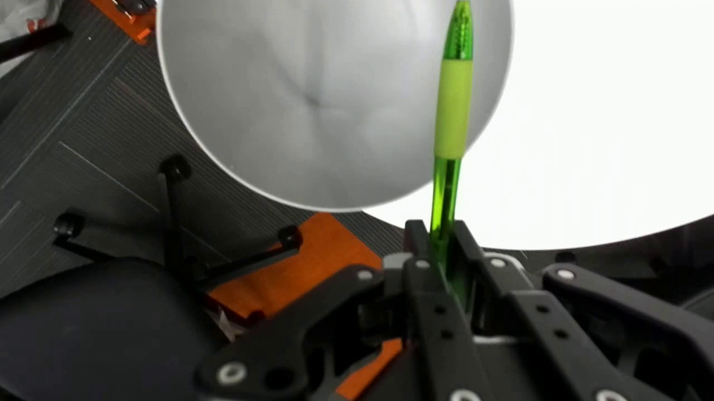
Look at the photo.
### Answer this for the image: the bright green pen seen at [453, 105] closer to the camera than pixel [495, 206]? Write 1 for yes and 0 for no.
1

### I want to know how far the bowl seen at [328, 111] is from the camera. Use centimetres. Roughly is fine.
27 centimetres

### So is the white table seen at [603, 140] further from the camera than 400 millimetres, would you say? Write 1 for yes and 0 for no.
0

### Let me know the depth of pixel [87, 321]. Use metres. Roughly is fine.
0.76 metres

